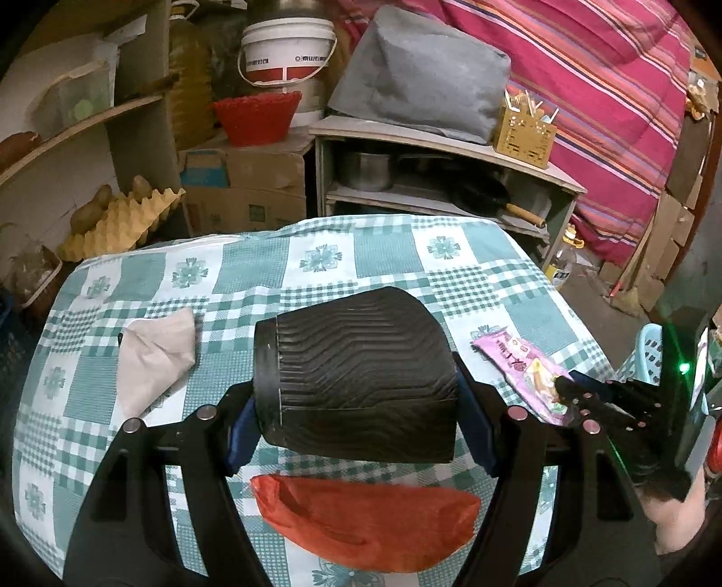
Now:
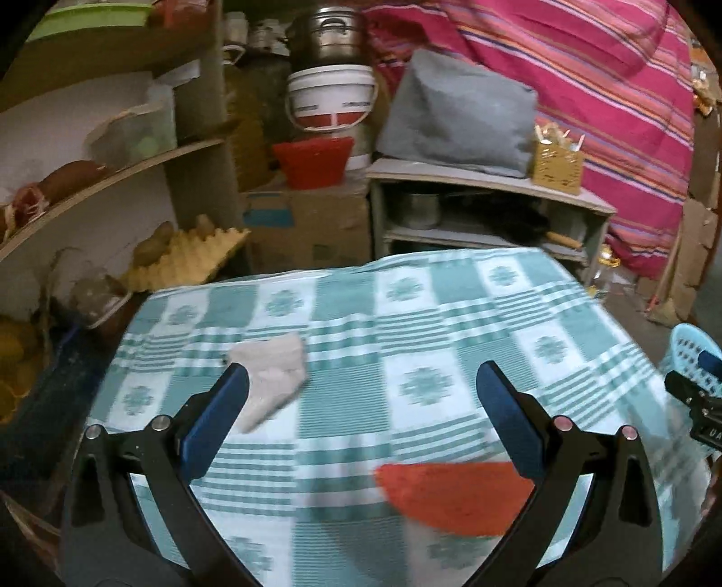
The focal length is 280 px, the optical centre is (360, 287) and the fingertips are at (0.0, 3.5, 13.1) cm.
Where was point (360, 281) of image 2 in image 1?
[271, 248]
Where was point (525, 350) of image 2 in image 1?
[460, 340]
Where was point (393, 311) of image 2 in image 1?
[302, 284]
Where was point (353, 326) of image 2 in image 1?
[253, 301]
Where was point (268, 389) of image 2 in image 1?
[151, 374]
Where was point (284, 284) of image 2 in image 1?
[193, 251]
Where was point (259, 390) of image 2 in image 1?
[142, 376]
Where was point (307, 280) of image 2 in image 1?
[215, 247]
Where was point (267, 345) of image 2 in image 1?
[159, 322]
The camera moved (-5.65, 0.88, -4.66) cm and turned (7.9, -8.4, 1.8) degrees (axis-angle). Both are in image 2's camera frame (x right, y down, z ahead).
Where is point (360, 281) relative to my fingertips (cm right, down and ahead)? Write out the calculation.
Same point in image 1: (271, 248)
Lens distortion: too large to triangulate
Estimated depth ≈ 37.3 cm
Right of the camera = (x − centre x) × depth / focal length = (360 − 360) × 37.3 / 280 = 0.0 cm
Down from the camera = (y − centre y) × depth / focal length = (281 − 287) × 37.3 / 280 = -0.8 cm
Offset = (right, down, depth) − fingertips = (0.0, -0.8, 37.3) − (0.0, 3.5, 13.1) = (0.0, -4.3, 24.2) cm
Between the fingers? no
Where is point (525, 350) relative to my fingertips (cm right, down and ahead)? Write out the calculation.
Same point in image 1: (460, 340)
Lens distortion: too large to triangulate
Estimated depth ≈ 26.6 cm
Right of the camera ≈ 18.3 cm
Down from the camera ≈ 7.0 cm
Offset = (right, down, depth) − fingertips = (18.3, 7.0, 26.6) − (0.0, 3.5, 13.1) = (18.3, 3.5, 13.5) cm
Between the fingers? no
